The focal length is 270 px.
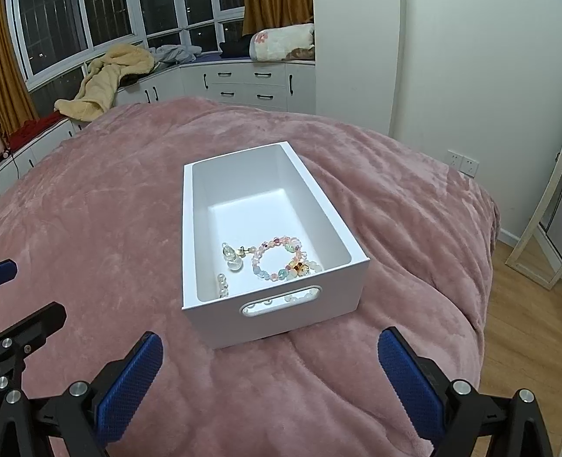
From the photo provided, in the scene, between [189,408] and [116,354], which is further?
[116,354]

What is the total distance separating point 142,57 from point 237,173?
2.15 meters

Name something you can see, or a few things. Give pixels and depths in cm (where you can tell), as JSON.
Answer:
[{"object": "clear glass-looking charm", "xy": [230, 258]}, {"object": "cream robe", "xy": [106, 78], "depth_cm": 151.2}, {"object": "pastel bead bracelet", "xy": [277, 258]}, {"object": "handle cutout", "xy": [280, 302]}]

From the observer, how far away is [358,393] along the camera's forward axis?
22.6 centimetres

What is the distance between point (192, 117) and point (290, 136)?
0.41 meters

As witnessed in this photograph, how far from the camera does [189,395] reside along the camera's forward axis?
0.809 ft

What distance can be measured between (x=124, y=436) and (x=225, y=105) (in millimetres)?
988

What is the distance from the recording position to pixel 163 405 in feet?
0.77

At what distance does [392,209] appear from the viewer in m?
0.42

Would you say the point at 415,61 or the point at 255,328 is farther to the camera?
the point at 415,61

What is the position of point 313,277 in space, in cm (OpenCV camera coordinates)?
(3.0, 4.5, 24.7)

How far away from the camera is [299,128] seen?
2.208ft

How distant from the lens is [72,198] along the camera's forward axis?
0.54 metres

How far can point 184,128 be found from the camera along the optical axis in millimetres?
750

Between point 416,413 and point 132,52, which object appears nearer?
point 416,413

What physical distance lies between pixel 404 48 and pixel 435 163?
749 mm

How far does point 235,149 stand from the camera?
0.63m

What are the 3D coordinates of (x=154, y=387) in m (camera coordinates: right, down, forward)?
(-0.152, 0.187, 0.251)
